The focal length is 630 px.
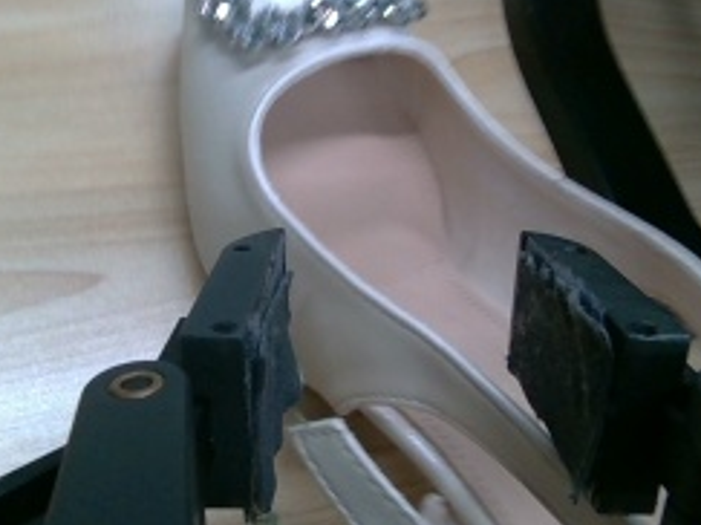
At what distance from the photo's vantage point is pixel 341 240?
179 mm

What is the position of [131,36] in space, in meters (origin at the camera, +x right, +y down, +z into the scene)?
(-0.065, -0.067, 0.185)

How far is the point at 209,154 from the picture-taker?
15.4 centimetres

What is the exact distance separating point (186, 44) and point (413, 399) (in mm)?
117

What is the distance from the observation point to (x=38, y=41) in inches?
6.80

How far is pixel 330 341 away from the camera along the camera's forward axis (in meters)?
0.13

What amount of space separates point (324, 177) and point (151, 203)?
0.05 meters

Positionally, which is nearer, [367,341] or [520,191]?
[367,341]

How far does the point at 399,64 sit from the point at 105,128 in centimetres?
8.4

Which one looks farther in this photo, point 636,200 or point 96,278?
point 636,200

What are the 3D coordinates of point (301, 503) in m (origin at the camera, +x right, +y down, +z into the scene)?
(-0.012, 0.058, 0.150)

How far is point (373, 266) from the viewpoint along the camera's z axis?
18.0cm

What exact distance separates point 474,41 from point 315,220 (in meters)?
0.11

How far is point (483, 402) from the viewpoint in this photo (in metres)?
0.10

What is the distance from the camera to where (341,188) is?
0.18m

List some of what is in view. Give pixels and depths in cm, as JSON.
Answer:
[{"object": "shoe", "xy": [364, 174], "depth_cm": 18.7}]

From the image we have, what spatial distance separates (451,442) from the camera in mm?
168
